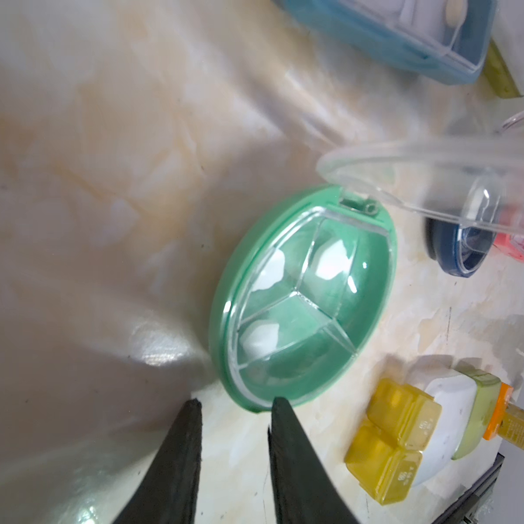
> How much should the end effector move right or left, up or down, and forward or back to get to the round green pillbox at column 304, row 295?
Right: 2.5 cm / up: 3.1 cm / forward: 2.2 cm
